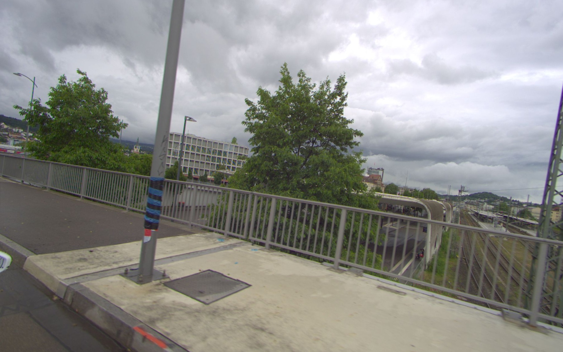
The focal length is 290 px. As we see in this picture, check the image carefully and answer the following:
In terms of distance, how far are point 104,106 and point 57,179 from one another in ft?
14.7

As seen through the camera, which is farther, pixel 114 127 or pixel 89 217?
pixel 114 127

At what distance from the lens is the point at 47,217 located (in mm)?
6157

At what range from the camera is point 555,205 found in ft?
30.4

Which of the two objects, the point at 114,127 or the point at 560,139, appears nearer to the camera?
the point at 560,139

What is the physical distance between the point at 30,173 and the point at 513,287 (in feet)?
142

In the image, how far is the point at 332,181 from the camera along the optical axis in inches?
362

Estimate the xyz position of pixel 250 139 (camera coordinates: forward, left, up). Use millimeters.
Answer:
(10600, 1170, 1579)

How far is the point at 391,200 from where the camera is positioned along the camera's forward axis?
98.6 ft

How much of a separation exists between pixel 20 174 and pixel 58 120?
2699 millimetres

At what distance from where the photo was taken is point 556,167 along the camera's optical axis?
9.22 meters

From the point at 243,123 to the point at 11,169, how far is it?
34.8 ft

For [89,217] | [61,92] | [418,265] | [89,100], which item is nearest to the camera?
[89,217]

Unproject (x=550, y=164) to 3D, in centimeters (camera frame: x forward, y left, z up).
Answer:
(962, -891, 64)

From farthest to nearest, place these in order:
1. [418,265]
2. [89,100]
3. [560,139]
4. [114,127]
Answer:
[418,265]
[114,127]
[89,100]
[560,139]

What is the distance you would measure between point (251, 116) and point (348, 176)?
3893 millimetres

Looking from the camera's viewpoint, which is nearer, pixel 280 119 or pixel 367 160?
pixel 280 119

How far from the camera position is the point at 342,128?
32.4ft

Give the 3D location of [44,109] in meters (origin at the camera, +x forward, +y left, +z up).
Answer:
(12.07, 9.92, 3.00)

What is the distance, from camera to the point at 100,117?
12314 millimetres

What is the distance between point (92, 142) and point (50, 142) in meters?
1.72

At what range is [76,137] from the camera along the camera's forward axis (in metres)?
12.2

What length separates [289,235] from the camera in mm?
9225
